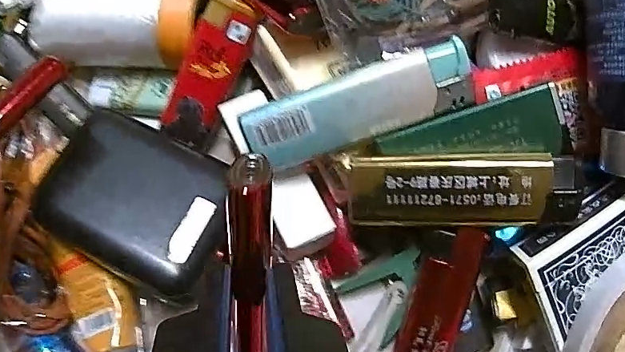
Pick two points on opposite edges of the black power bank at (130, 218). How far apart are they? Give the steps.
Real span ≈ 5.7 cm
Edge pixels: (103, 267), (175, 139)
Span in the image = √((175 − 103)² + (267 − 139)²) = 147 px
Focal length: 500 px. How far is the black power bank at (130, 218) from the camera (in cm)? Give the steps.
Distance = focal length × real span / span in the image = 500 × 5.7 / 147 = 19.4 cm
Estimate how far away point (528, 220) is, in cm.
13.9
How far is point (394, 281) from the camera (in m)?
0.17
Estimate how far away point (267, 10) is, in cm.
17.7
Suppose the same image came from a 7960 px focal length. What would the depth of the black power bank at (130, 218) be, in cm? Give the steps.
Distance = focal length × real span / span in the image = 7960 × 5.7 / 147 = 308.7 cm
